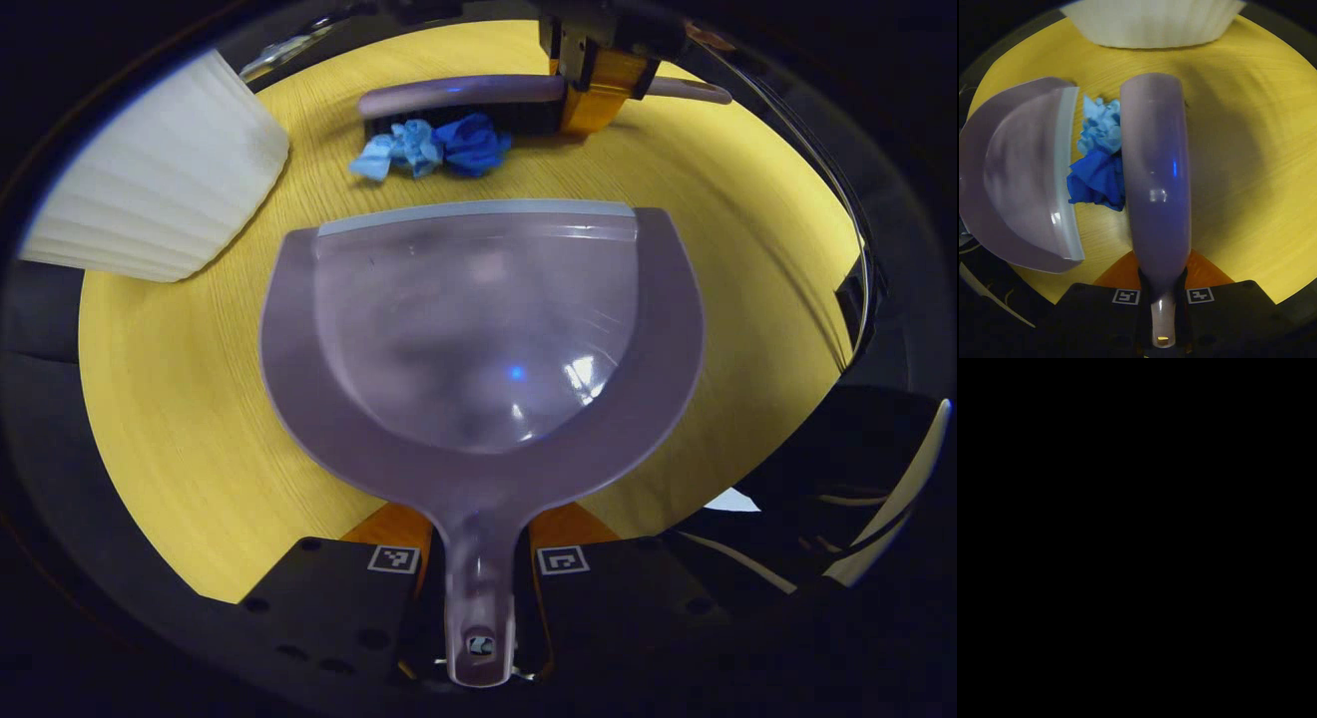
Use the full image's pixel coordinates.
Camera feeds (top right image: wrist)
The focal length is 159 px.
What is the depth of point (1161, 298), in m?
0.09
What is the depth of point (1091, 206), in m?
0.16
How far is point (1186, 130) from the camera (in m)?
0.10
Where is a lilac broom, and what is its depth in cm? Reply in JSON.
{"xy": [1157, 169], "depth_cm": 8.7}
